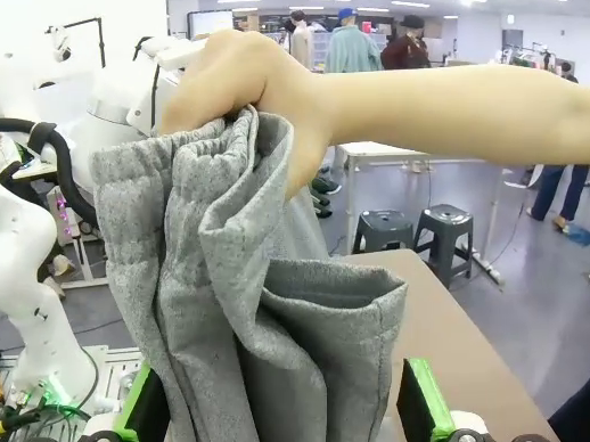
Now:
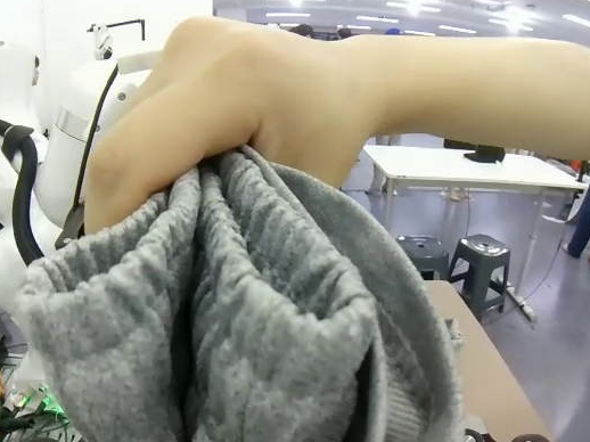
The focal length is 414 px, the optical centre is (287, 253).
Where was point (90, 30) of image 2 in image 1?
[48, 31]
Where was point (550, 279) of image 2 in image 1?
[515, 243]
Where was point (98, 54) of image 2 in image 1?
[57, 55]
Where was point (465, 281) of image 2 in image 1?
[431, 251]
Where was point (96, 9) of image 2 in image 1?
[50, 11]
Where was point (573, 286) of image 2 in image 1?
[538, 249]
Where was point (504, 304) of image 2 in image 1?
[470, 270]
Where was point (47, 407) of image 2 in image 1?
[48, 401]
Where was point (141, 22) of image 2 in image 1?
[98, 20]
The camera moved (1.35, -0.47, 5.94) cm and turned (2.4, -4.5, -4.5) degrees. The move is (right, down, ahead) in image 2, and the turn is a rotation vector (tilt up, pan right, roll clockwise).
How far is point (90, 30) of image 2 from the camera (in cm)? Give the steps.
Same point in image 1: (48, 31)
Lens distortion: too large to triangulate
Depth ≈ 204.0 cm
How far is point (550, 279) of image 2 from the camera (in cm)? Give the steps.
Same point in image 1: (515, 243)
Lens distortion: too large to triangulate
Depth ≈ 239.7 cm
